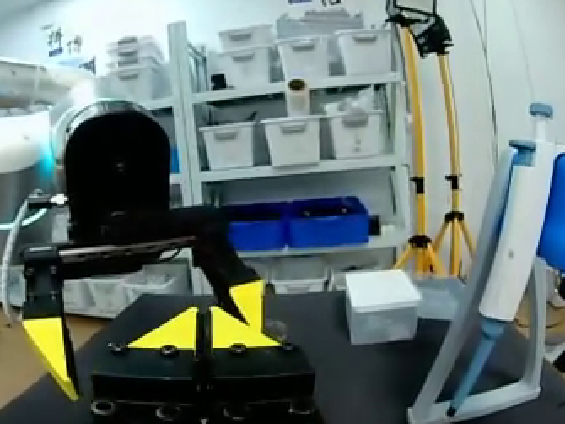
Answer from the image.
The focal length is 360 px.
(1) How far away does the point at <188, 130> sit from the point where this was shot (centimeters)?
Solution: 179.0
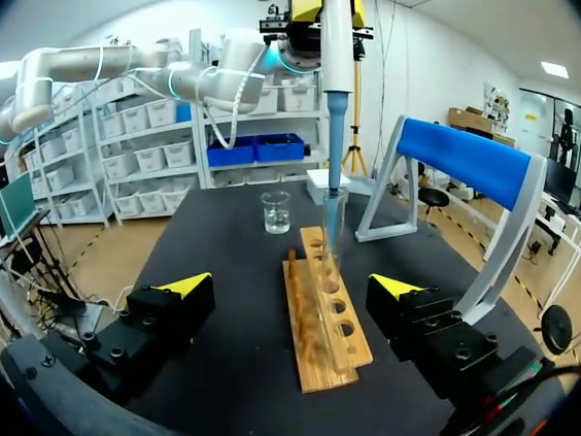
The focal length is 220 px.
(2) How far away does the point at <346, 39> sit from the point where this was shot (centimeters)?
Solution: 11.4
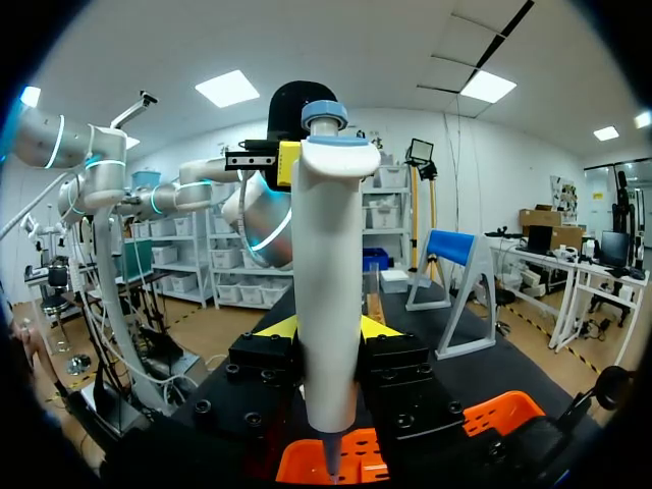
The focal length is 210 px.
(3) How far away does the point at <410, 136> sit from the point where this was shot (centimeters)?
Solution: 253.6
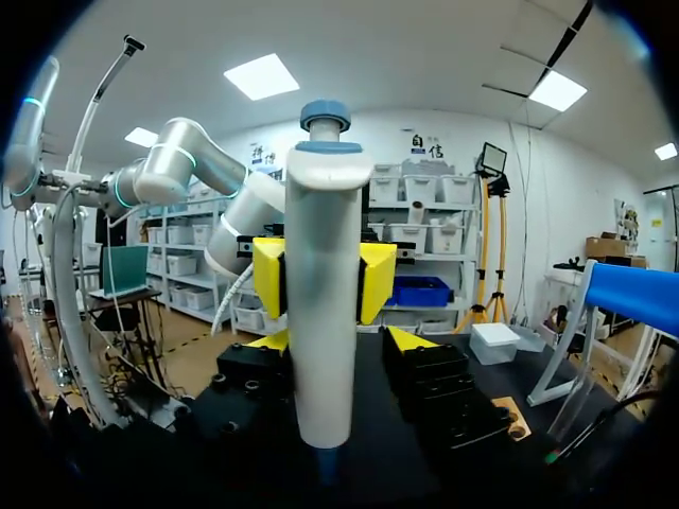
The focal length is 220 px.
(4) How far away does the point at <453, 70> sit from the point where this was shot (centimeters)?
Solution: 139.0
